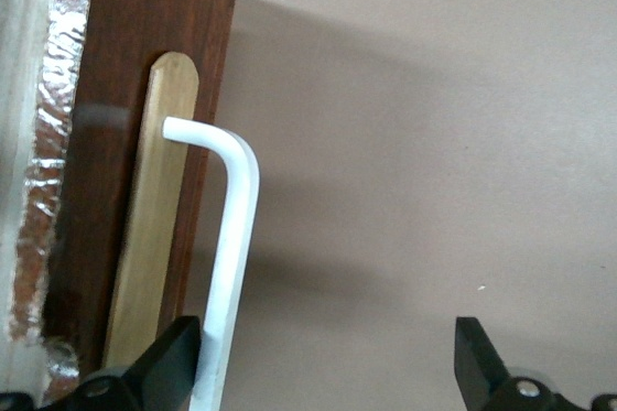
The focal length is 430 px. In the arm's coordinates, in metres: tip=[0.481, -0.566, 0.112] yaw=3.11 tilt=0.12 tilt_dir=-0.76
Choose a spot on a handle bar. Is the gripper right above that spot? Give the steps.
Handle bar: pixel (234, 261)
Where the gripper would land: (357, 268)
Offset right in the picture ≈ -0.027 m
Offset up in the picture ≈ 0.036 m
Picture right, in the arm's axes = (cos(yaw), sin(yaw)) = (cos(3.11), sin(3.11)) = (-1.000, 0.032)
Picture up, in the arm's axes = (-sin(yaw), cos(yaw)) = (-0.032, -1.000)
Move = offset right × picture right + offset up × picture up = -0.027 × (-1.000, 0.032) + 0.036 × (-0.032, -1.000) = (0.026, -0.037) m
Target = tip + move = (0.481, -0.566) + (0.026, -0.037) = (0.507, -0.603) m
Length of the move = √(0.026² + (-0.037)²) = 0.045 m
Lined up (within 0.02 m)? 0.045 ≥ 0.02, so no
